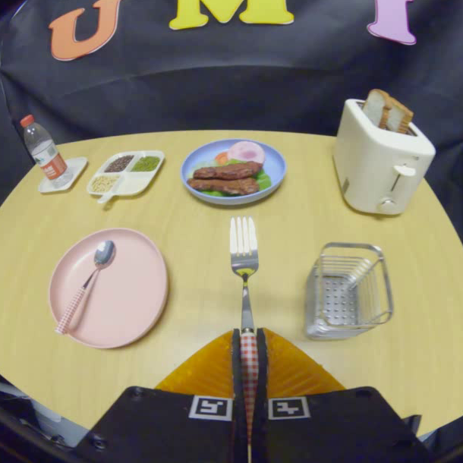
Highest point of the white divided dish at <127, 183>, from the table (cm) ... 2.7
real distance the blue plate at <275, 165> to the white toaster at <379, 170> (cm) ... 21.9
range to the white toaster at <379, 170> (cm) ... 33.0
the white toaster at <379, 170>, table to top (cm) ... 16.5
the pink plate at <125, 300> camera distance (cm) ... 30.0
